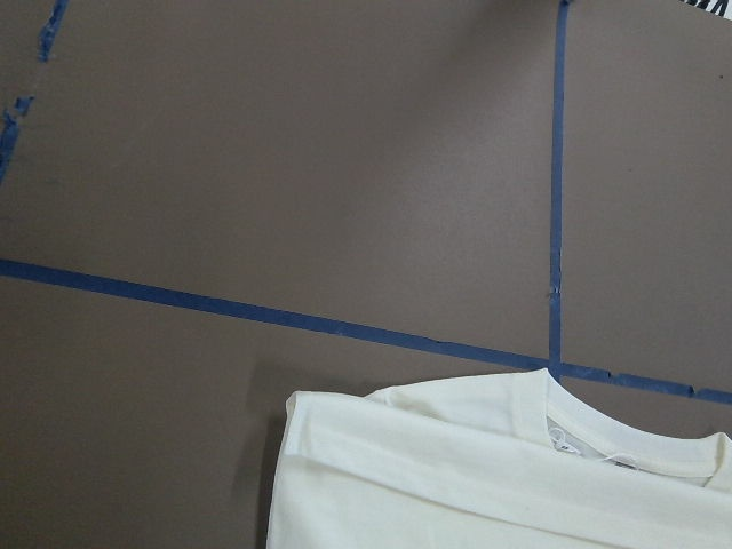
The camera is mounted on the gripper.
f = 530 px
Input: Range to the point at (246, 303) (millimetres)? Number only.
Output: 353
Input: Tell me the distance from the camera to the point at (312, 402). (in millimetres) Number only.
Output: 342
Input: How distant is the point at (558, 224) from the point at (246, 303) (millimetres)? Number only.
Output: 257
